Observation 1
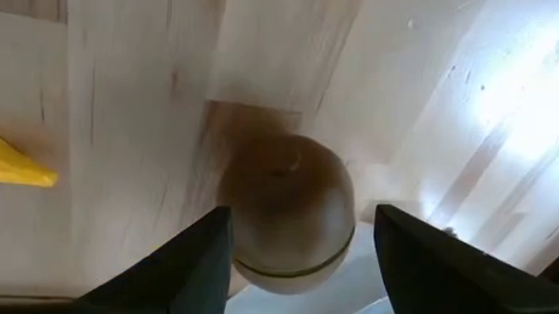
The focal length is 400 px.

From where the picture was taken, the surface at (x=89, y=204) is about 161 mm away.
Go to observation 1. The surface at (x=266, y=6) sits 125 mm from the camera.
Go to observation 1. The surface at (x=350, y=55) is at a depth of 144 mm.
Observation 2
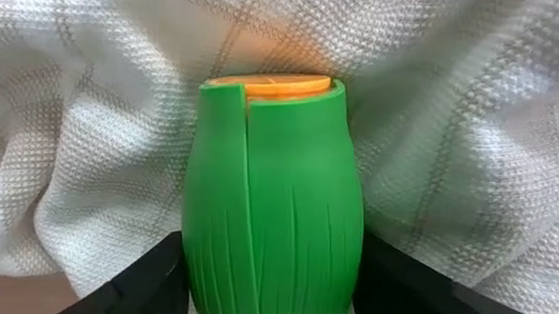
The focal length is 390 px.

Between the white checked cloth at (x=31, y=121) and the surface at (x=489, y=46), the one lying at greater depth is the white checked cloth at (x=31, y=121).
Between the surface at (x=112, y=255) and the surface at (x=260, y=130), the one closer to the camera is the surface at (x=260, y=130).
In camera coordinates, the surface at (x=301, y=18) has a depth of 84 mm.
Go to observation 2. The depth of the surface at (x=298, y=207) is 78 mm.
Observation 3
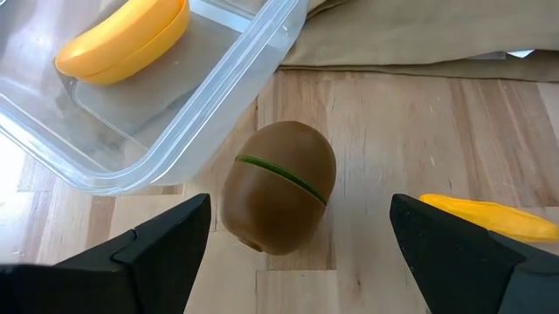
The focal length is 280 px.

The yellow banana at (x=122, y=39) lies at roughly 176 mm from the camera.
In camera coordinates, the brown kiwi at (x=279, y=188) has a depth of 124 mm.
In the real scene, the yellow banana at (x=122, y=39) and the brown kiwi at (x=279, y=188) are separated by 142 mm, point to point.
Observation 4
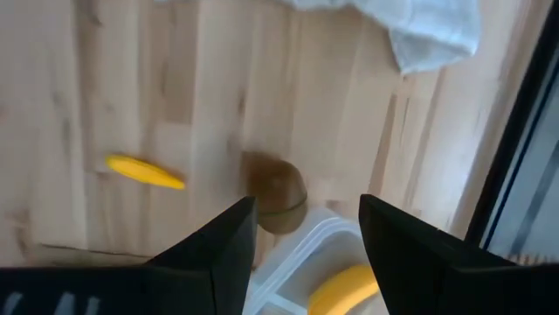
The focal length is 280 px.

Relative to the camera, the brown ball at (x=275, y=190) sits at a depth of 231 mm.
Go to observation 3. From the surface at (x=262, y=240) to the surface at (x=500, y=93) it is 171 mm.
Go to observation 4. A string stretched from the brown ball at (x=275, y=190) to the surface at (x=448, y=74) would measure 201 mm.
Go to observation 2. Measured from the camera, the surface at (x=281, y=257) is 79 mm away.
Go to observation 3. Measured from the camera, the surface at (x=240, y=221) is 127 mm away.
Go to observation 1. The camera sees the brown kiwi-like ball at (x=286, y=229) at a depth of 123 mm.
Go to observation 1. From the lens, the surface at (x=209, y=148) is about 157 mm away.
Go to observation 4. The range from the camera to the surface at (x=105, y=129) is 234 mm.
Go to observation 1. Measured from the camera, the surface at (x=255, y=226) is 125 mm away.
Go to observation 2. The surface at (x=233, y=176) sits 77 mm from the camera.
